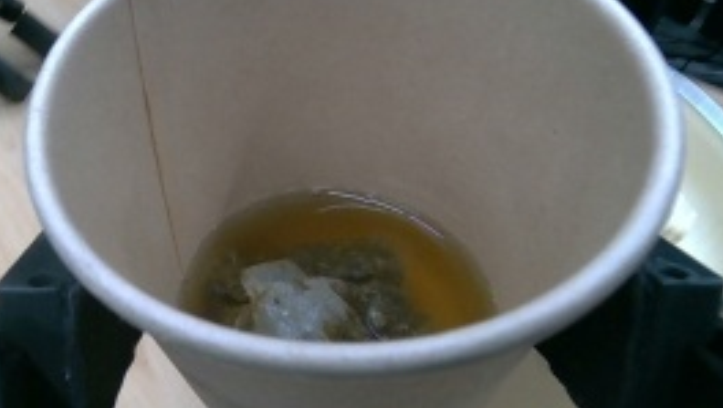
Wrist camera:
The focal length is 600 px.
### The cup at (x=357, y=212) closer than 30 cm to the lens? Yes or no?
Yes.

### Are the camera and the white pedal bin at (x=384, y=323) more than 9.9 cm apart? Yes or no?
Not found.

